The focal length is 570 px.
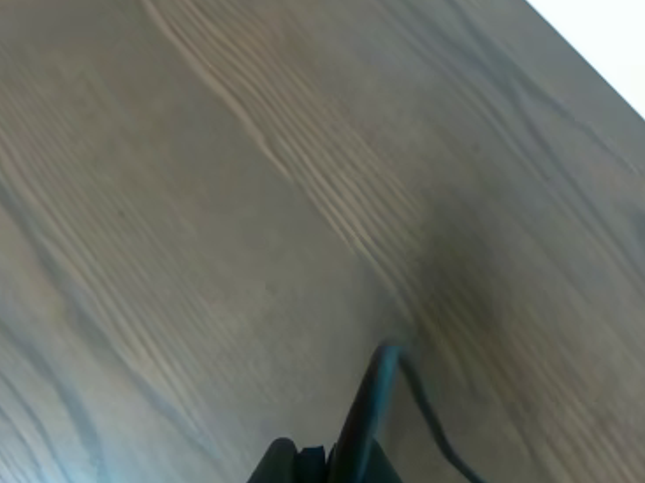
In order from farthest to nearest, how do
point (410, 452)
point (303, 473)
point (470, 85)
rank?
point (470, 85)
point (410, 452)
point (303, 473)

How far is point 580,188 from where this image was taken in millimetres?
542

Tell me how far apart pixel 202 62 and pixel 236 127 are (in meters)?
0.07

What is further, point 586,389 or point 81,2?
point 81,2

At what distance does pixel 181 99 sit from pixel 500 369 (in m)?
0.35

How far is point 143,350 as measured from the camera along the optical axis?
41.0cm

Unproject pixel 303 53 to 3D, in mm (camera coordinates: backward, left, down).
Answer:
(-539, 18, -174)

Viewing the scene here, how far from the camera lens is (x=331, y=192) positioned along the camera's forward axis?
488 millimetres

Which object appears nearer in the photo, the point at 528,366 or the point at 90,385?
the point at 90,385

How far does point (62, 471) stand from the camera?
37.0 cm

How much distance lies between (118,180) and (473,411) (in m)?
0.33

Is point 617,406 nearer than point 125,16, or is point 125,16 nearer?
point 617,406

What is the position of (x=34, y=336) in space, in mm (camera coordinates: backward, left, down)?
(-399, 203, 67)

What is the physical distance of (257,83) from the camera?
0.52m

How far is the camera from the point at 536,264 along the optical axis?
0.50 metres

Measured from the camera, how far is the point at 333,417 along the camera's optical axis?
41.7 cm

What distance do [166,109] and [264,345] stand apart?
217mm

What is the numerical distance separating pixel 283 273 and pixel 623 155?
1.202 ft

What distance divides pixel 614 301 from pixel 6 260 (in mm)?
500

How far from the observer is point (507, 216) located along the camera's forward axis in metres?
0.51

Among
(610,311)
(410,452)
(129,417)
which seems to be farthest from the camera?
(610,311)

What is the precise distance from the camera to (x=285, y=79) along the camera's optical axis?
1.719 feet

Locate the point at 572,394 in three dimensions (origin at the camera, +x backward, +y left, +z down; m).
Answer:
(-0.461, -0.205, 0.126)
